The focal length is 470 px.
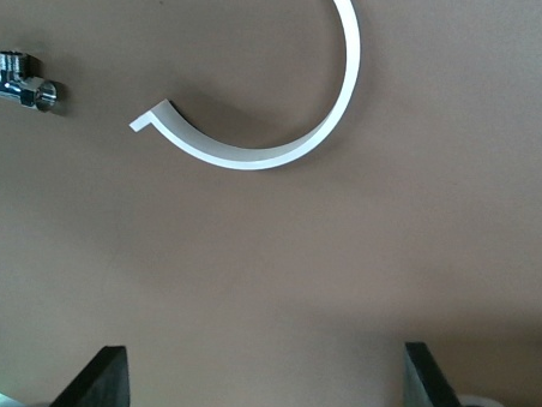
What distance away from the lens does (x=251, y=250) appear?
38.8cm

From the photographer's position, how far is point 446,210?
33.6cm

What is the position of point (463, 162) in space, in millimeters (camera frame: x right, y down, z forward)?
(136, -29, 318)

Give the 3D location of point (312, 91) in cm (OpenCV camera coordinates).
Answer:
(2.9, -7.8, 32.0)

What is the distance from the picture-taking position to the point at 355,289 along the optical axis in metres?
0.383

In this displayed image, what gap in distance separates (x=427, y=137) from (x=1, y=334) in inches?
18.24

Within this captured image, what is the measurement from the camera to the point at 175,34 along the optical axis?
32.4 cm

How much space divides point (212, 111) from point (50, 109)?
13.5 cm

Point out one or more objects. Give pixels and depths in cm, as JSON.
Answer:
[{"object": "metal valve", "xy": [16, 83], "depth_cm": 35.1}]

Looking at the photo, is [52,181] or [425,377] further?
[52,181]

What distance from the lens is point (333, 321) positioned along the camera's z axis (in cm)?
40.1

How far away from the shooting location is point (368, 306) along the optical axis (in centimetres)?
38.7

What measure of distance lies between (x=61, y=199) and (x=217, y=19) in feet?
0.690

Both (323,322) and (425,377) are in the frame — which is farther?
(323,322)

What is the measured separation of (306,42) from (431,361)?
9.15 inches

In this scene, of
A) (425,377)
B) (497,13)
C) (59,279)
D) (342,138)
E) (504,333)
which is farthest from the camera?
(59,279)

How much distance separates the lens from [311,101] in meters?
0.324

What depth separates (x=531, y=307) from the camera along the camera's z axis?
35.5 cm
